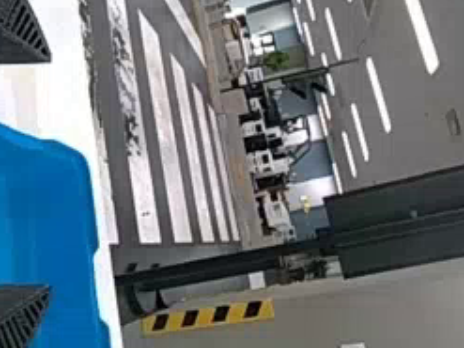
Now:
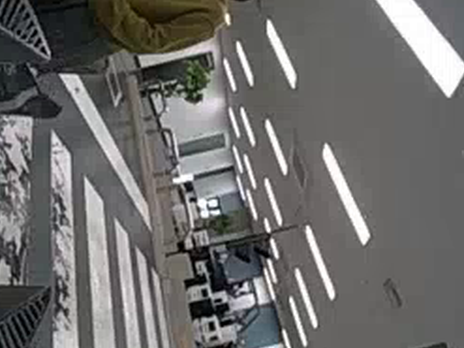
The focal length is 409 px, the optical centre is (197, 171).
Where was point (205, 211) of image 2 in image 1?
[259, 48]
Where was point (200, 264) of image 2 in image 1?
[254, 100]
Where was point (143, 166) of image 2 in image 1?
[195, 0]
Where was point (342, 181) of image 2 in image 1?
[416, 4]
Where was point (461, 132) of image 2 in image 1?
out of view
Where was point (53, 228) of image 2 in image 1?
[115, 62]
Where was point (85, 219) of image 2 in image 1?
[143, 53]
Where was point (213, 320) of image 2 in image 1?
[266, 154]
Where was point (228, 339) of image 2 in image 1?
[280, 170]
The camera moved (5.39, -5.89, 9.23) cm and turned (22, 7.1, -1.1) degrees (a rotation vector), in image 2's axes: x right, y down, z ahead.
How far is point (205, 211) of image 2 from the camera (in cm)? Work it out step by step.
Match in image 1: (259, 48)
Lens distortion: small
Corrected for the turn = (259, 48) rotated by (-22, -7.1, 1.1) degrees = (207, 210)
Shift in x = 207 - 205 = 2 px, too small to triangulate
Depth by eye ≈ 842.6 cm
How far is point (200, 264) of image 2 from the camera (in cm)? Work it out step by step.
Match in image 1: (254, 100)
Lens distortion: small
Corrected for the turn = (254, 100) rotated by (-22, -7.1, 1.1) degrees = (202, 260)
Shift in y = 260 - 264 = -4 px, too small to triangulate
Depth by eye ≈ 967.2 cm
